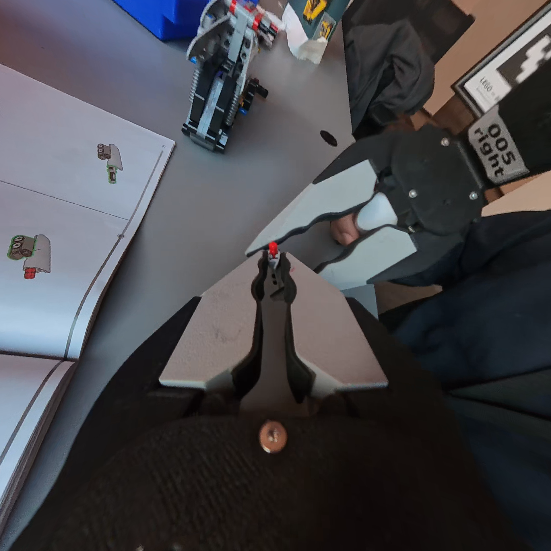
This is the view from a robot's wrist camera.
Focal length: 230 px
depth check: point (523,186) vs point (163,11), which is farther Point (523,186) is deeper.
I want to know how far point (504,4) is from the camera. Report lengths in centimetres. Depth: 304.9 centimeters.
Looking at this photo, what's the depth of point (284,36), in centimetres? Approximately 50.3 centimeters.
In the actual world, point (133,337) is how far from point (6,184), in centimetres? Somewhere around 11.6 centimeters.
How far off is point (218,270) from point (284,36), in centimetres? Roughly 61.4 centimeters in a straight line.
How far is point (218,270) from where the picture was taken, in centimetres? I'd say 17.8 centimeters.
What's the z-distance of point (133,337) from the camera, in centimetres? Depth: 13.3 centimeters.
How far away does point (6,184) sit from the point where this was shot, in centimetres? About 13.5 centimeters from the camera.
